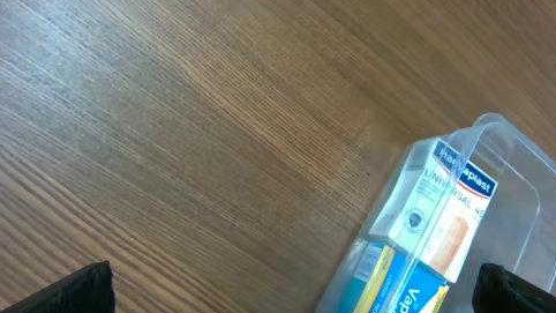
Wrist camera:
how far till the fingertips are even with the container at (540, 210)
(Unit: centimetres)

21.1

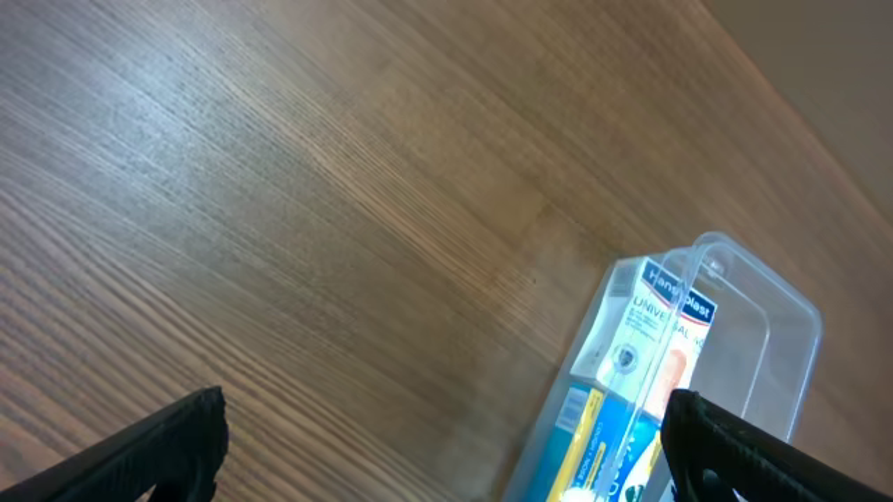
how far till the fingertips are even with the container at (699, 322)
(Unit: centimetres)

22.4

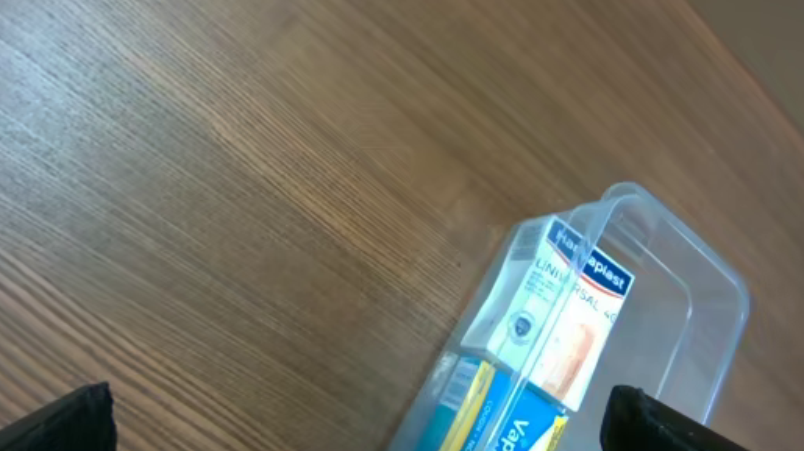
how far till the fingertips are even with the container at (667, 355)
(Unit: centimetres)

21.2

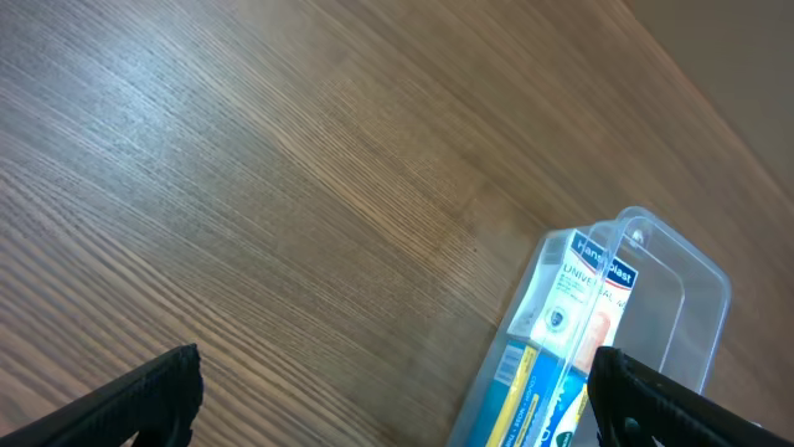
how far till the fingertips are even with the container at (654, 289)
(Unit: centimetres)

27.1

